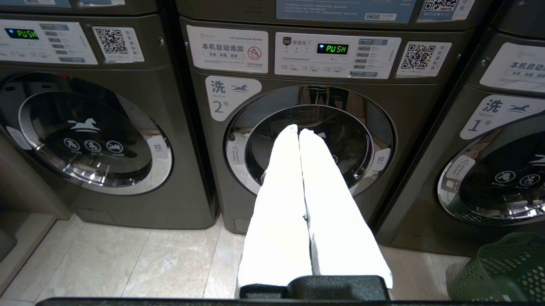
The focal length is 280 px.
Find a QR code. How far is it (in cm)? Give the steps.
Pixel: (110, 36)
Edges: (110, 53), (112, 28)
Size in pixels = √((112 - 110)² + (53 - 28)²) = 25 px
Actual size ≈ 5.9 cm
Depth = focal length × actual size / size in pixels = 280 × 5.9 / 25 = 66.1 cm
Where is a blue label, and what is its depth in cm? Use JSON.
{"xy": [362, 15], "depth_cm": 57.5}
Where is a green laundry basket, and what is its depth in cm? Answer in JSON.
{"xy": [502, 275], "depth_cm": 119.1}
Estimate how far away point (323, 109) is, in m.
0.78
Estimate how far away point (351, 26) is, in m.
0.59
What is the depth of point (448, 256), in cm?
127.4
